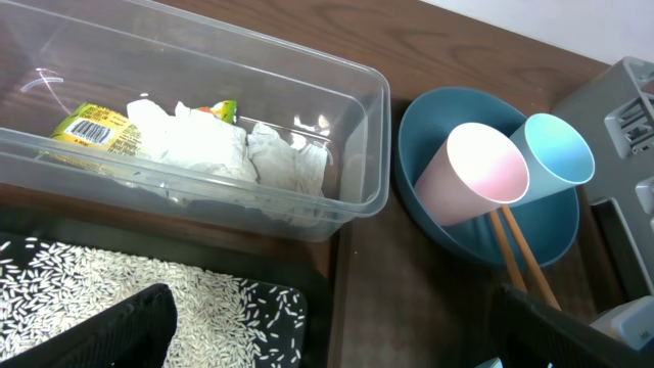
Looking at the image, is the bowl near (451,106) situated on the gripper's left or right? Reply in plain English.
Horizontally, the bowl near (451,106) is offset from the gripper to the right.
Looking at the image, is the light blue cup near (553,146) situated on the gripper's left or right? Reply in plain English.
Horizontally, the light blue cup near (553,146) is offset from the gripper to the right.
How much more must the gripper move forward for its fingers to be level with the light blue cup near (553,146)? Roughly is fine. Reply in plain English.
Along where the gripper points, the separation between its tips and the light blue cup near (553,146) is 25 centimeters.
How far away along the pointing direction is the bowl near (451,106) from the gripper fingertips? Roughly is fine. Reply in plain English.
In the pointing direction, the distance still to close between the jaws and the bowl near (451,106) is 31 centimeters.
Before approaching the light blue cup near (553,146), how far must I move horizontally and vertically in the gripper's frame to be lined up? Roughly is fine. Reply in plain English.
The sideways and vertical offset from the gripper's axis to the light blue cup near (553,146) is 23 centimeters to the right and 4 centimeters down.
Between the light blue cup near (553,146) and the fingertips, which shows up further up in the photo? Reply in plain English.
In the photo, the light blue cup near (553,146) appears further up.
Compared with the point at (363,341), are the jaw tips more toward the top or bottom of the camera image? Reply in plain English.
The jaw tips are nearer the top of the camera image than the point at (363,341).
